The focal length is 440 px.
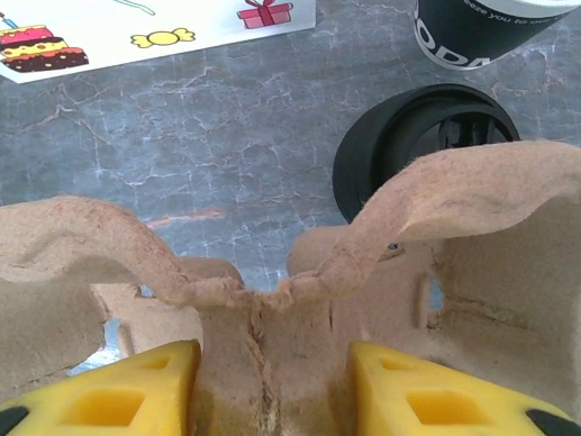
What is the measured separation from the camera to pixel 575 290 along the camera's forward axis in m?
0.109

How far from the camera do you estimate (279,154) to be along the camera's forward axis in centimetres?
28.4

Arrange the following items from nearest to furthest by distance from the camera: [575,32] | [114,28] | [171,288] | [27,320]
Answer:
1. [171,288]
2. [27,320]
3. [114,28]
4. [575,32]

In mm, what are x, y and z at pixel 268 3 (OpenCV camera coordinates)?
(-13, -125, 249)

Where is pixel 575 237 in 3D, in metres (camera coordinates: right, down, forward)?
(0.066, 0.004, 0.103)

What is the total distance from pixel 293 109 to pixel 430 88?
98mm

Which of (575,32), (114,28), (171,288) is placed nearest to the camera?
(171,288)

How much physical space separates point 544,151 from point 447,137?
0.125 meters

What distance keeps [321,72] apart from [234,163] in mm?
83

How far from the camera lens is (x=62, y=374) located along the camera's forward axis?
5.30 inches

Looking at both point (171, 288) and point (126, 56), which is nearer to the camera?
point (171, 288)

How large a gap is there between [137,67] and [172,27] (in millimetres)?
52

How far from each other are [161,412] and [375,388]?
3.4 centimetres

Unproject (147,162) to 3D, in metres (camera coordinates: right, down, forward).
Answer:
(-0.095, -0.037, 0.289)

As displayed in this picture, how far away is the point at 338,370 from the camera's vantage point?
8.0 centimetres

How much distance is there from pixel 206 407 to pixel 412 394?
0.035m

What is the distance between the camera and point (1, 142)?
0.295 metres

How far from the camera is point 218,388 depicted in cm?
7.6

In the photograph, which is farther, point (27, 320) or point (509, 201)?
point (27, 320)

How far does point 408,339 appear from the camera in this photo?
128 mm

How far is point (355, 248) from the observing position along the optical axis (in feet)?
0.250

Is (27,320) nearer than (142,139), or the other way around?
(27,320)

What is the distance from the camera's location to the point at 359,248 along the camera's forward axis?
0.076 metres
